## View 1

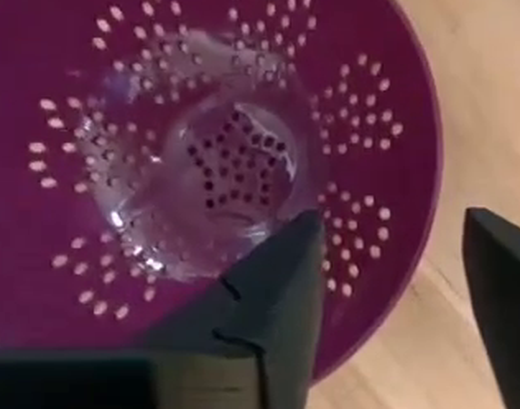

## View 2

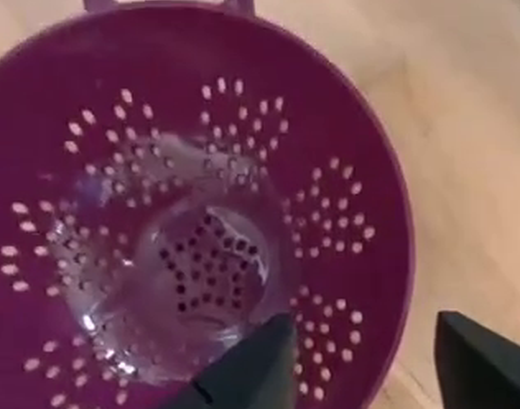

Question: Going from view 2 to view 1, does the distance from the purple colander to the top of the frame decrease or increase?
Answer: decrease

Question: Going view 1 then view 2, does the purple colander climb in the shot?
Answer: no

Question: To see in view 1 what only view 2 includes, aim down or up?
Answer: up

